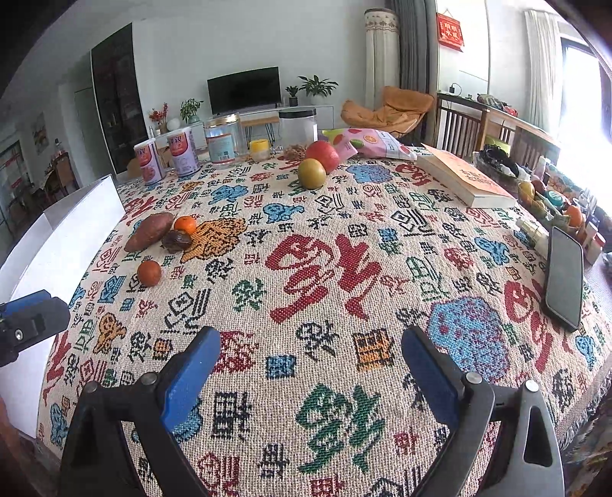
The yellow-green fruit located at x=311, y=171 is roughly 1.8 inches across.
As the crow flies, the red apple located at x=319, y=150 to the snack bag located at x=349, y=142 is 4.2 inches.
